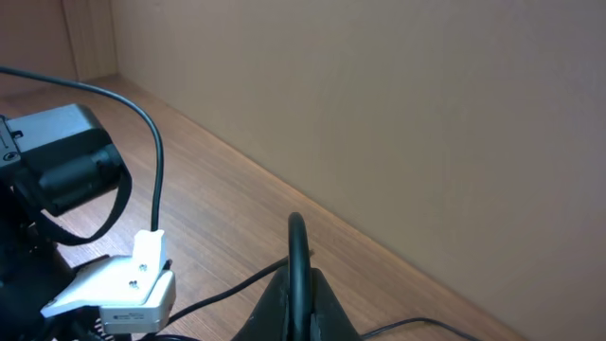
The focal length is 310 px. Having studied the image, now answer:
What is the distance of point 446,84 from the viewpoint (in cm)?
45.6

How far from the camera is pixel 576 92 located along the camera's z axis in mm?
382

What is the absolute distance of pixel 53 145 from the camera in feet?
0.644

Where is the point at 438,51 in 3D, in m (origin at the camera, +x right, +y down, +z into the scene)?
(0.202, -0.172, 0.443)

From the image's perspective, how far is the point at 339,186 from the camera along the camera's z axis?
649mm

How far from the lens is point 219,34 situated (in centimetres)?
64.0

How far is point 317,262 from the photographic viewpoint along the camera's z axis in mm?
583

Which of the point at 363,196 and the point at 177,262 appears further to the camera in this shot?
the point at 363,196

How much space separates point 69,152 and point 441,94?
18.31 inches

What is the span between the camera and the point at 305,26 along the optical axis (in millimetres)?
533

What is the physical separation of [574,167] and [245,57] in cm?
57.9

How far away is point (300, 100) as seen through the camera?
607 millimetres

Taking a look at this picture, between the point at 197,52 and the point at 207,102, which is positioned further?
the point at 207,102

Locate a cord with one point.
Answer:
[249,281]

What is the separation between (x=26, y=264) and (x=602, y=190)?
62.6 centimetres

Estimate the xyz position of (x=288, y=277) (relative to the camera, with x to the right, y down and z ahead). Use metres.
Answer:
(-0.003, 0.029, 0.083)

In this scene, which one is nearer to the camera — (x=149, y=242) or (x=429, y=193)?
(x=149, y=242)

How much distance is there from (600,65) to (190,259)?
2.065 feet
